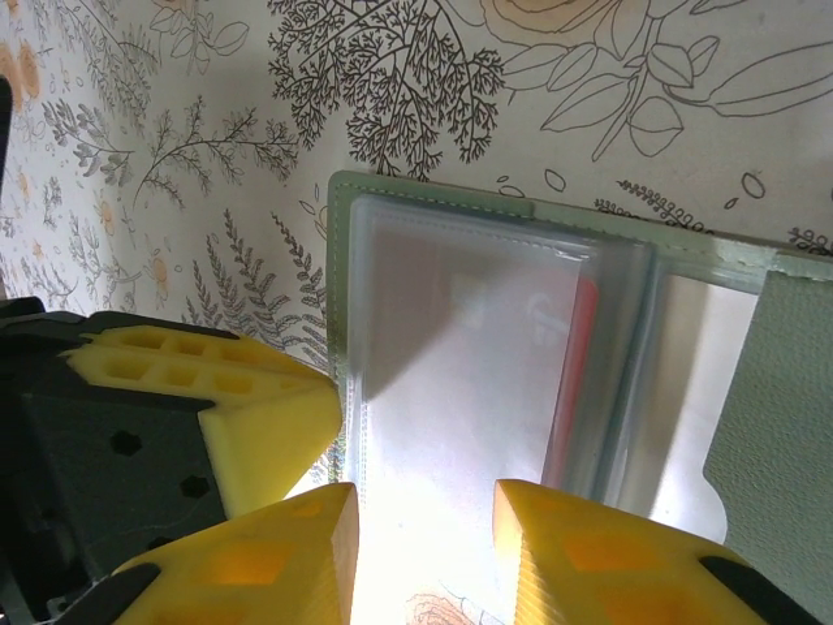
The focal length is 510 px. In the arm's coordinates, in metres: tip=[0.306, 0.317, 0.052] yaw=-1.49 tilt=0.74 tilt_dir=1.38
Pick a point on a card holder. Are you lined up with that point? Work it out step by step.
Card holder: at (643, 276)
Going straight down, the gripper lands at: (505, 448)
Gap right in the picture ~ 0.025 m
Gap up in the picture ~ 0.041 m
Picture right, in the arm's axes = (cos(yaw), sin(yaw)) = (cos(-1.49), sin(-1.49)) = (0.081, -0.997)
Picture up, in the arm's axes = (-sin(yaw), cos(yaw)) = (0.997, 0.081)
Move = gap right * picture right + gap up * picture up = 0.025 * (0.081, -0.997) + 0.041 * (0.997, 0.081) = (0.043, -0.022) m
New position = tip + move = (0.306, 0.317) + (0.043, -0.022) = (0.349, 0.295) m
Distance to move = sqrt(0.043**2 + (-0.022)**2) = 0.048 m
Lined up (within 0.02 m)? 0.048 >= 0.02, so no
